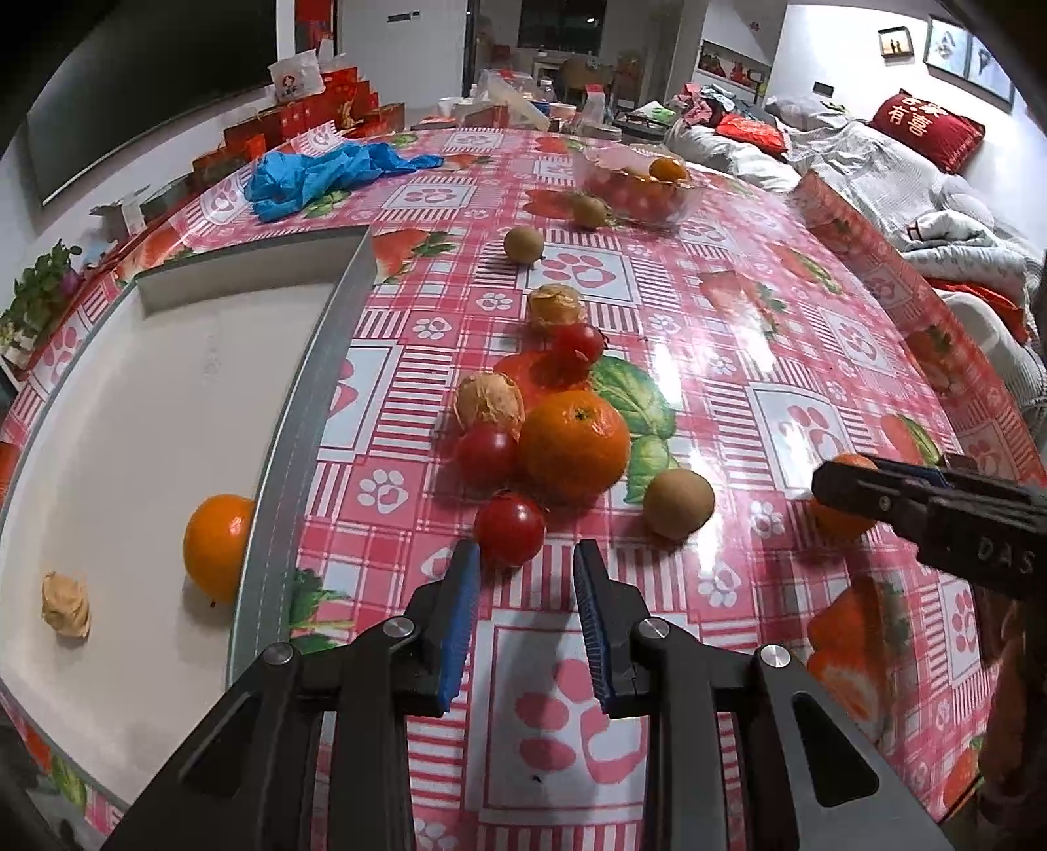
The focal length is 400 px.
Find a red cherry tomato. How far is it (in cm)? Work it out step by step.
Location: (509, 529)
Opposite edges: (488, 502), (530, 559)
Apparent size = sqrt((530 - 488)**2 + (559 - 502)**2) = 71 px
Physical size ~ 2.3 cm
Depth = focal length * physical size / apparent size = 400 * 2.3 / 71 = 13.0 cm
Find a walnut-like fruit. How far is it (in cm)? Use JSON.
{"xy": [489, 401], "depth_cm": 14.5}
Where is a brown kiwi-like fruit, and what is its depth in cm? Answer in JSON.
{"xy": [678, 505], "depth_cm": 12.9}
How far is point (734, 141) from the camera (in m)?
1.52
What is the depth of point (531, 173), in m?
0.36
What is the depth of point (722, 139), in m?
1.48
